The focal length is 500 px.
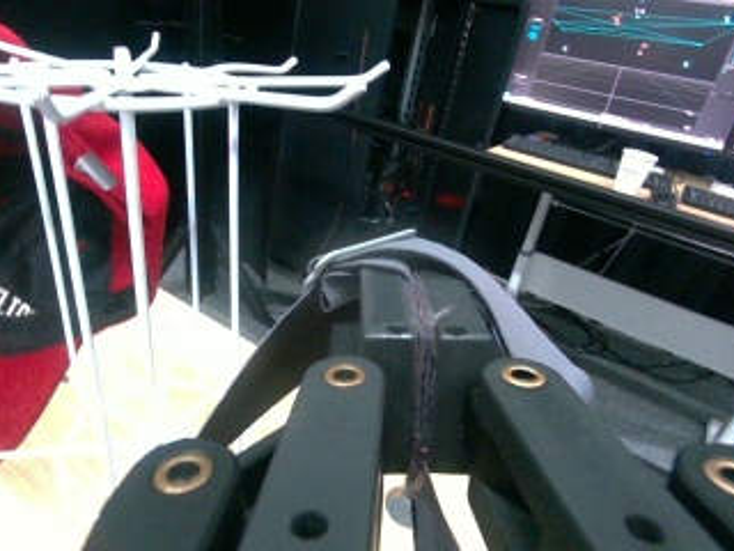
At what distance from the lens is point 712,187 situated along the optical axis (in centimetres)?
132.9

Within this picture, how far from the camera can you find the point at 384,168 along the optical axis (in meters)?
1.998

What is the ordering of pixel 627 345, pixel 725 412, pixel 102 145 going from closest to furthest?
pixel 102 145
pixel 725 412
pixel 627 345

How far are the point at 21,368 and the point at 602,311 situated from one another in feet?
5.413

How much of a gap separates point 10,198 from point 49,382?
0.140 m

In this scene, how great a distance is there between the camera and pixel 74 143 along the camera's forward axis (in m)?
0.259

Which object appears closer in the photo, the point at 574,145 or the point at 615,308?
the point at 574,145

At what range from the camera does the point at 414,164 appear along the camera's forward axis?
207.0 cm

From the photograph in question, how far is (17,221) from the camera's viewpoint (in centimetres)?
34.5

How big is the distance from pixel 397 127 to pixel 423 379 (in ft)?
3.759

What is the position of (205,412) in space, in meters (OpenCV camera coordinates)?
(-0.186, 0.157, 0.568)

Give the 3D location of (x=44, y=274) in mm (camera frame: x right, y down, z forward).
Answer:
(-231, -1, 350)

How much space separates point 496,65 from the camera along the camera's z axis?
1.835m

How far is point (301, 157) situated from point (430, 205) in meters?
0.623

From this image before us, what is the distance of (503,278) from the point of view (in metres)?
2.220

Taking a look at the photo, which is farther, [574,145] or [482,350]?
[574,145]

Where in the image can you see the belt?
(443, 276)

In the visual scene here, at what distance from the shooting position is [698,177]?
1.383m
